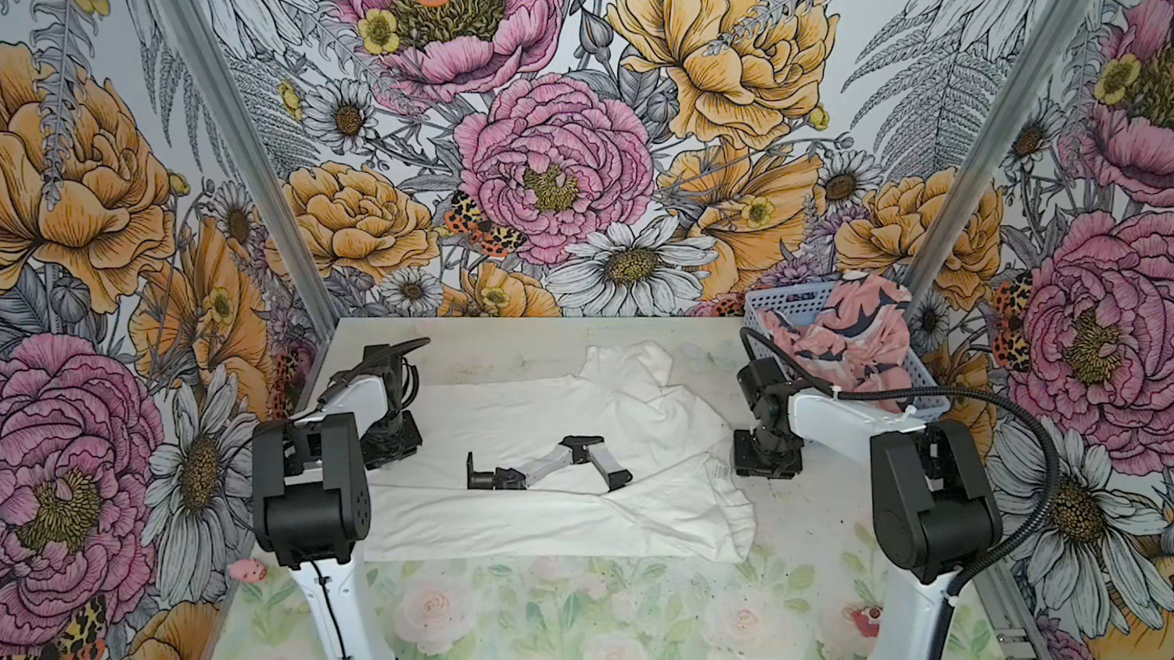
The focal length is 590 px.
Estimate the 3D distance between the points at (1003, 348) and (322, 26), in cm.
115.1
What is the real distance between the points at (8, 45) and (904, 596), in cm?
102.0
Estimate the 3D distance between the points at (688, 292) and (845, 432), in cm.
62.8
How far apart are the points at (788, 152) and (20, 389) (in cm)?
106.1
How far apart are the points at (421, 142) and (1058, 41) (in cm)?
94.8
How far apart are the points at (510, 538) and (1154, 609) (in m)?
0.832
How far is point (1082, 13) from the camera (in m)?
0.800
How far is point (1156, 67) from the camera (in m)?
0.702
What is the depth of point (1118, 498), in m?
0.760
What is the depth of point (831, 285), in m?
1.206
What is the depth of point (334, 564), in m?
0.576
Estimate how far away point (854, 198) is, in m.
1.058
